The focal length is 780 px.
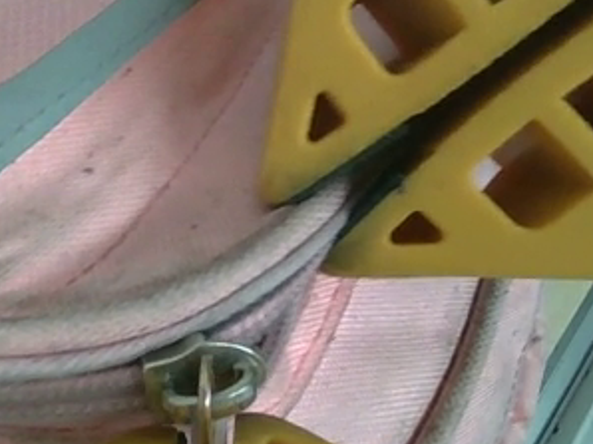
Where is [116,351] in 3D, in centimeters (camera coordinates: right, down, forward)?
(-2.0, 1.4, 8.5)

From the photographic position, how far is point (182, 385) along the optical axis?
8.6 centimetres

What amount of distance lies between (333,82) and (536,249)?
1.08 inches

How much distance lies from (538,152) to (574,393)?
1.013 ft

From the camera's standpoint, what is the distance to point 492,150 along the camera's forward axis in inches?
3.12

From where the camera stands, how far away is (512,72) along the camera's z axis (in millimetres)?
78

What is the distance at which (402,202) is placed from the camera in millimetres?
84

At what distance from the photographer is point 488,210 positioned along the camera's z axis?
0.272 feet

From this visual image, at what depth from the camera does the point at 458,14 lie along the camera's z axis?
75mm

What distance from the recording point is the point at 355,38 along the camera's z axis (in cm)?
7.8

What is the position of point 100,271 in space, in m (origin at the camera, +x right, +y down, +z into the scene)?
(-0.024, 0.006, 0.093)

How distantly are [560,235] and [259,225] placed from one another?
32mm

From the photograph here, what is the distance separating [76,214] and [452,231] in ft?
0.154

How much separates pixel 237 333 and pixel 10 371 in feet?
0.084

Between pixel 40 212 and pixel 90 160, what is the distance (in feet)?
0.039

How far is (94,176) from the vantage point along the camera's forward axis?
0.342 feet

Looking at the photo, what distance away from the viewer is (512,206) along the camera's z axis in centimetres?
8.5

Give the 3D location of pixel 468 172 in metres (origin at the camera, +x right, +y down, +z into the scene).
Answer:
(0.017, -0.005, 0.081)
